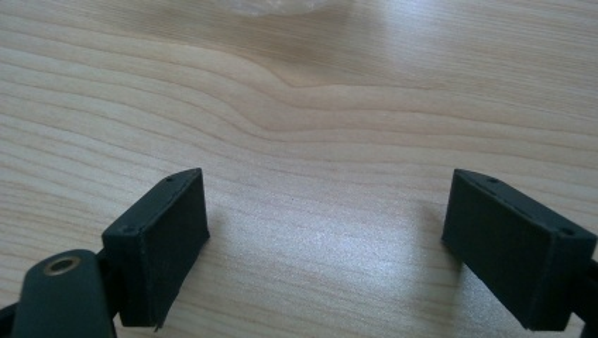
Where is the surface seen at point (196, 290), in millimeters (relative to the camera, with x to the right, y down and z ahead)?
(-32, 39, 96)

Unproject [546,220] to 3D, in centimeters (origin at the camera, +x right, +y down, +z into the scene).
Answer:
(5.1, 1.1, 6.3)

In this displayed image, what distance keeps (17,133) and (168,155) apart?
0.212ft

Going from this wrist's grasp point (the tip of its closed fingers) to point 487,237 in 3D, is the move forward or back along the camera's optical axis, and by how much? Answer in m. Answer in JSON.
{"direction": "back", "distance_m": 0.038}

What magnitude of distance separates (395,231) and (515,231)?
4.2 centimetres

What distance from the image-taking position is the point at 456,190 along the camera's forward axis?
8.4cm

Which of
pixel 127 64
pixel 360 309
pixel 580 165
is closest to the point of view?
pixel 360 309

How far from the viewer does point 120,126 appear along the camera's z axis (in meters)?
0.125

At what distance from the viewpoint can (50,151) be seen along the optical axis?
0.120m

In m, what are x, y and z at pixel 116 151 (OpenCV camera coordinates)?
(-0.072, -0.007, 0.120)

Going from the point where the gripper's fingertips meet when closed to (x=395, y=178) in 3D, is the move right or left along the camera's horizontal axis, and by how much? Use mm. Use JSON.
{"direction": "right", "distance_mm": 27}

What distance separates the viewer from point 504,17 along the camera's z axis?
6.15 inches

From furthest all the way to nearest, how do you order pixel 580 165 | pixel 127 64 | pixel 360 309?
pixel 127 64, pixel 580 165, pixel 360 309

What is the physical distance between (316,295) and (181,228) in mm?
48

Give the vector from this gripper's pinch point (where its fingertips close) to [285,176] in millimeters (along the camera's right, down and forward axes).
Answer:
(-14, -4, 2)

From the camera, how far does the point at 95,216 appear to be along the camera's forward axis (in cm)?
10.8

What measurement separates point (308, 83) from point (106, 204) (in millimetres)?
93

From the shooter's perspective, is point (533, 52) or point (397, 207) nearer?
point (397, 207)

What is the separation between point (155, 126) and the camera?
0.410 feet

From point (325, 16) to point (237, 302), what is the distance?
0.139 metres

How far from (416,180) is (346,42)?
77 millimetres

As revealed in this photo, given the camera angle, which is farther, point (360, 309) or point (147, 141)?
point (147, 141)

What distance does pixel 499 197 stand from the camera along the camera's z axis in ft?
0.234

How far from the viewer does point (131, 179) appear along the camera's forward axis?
114 mm

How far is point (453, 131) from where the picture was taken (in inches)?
4.85

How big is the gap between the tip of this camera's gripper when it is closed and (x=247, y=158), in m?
0.031
